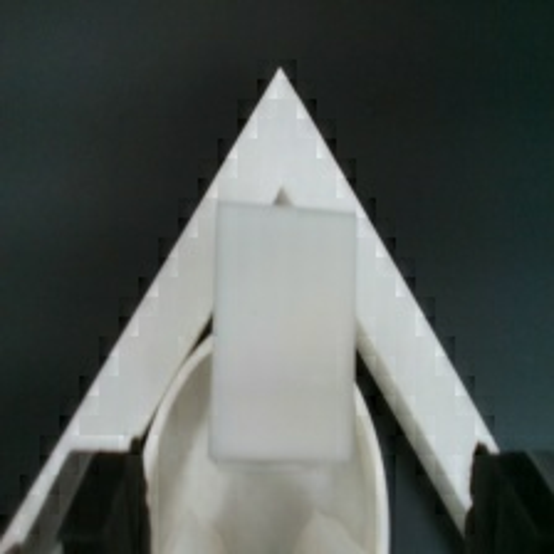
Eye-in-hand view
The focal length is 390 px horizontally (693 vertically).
What's the straight distance from the surface at (488,100) over to the surface at (453,169) (inches)? -> 1.1 in
What is the Euclidean distance between the surface at (389,481) and the surface at (500,43) (inches)? -> 5.5 in
What distance separates the surface at (495,80) from the surface at (426,35) (inches)? -> 1.6 in
Can you tell how far the surface at (426,35) is from the camera (inches)? -> 7.9 in
Say the depth of the surface at (389,481). In inches, please. -> 7.6 in
